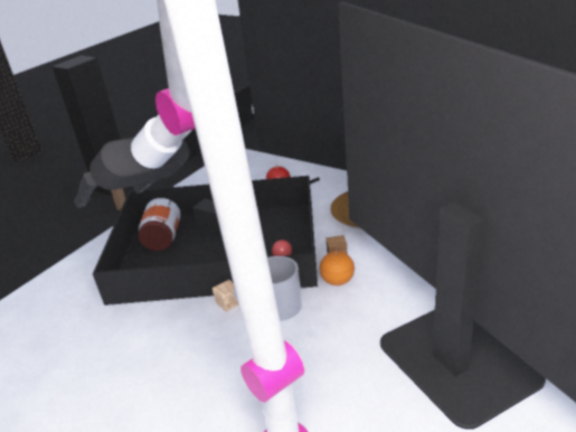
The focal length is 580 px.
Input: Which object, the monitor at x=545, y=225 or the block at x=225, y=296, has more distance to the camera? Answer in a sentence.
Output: Out of the monitor at x=545, y=225 and the block at x=225, y=296, the one further from the camera is the block.
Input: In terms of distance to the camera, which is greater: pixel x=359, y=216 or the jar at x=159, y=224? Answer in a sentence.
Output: For pixel x=359, y=216 versus the jar at x=159, y=224, the deeper object is the jar at x=159, y=224.
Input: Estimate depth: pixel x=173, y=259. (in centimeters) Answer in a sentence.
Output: The estimated depth of pixel x=173, y=259 from the camera is 119.2 cm.
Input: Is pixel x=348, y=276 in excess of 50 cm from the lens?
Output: Yes
